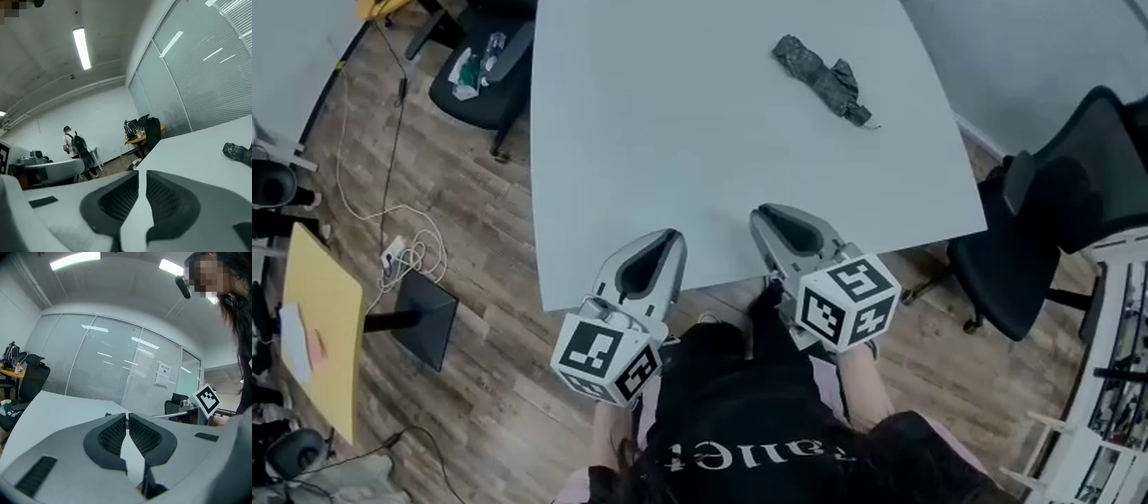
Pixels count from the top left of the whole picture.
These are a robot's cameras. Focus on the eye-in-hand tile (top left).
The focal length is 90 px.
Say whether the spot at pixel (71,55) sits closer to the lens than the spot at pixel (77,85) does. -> yes
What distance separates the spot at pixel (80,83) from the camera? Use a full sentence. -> From the viewpoint of this photo, the spot at pixel (80,83) is 3.00m away.
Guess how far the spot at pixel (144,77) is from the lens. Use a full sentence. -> In camera coordinates, the spot at pixel (144,77) has a depth of 2.00m.
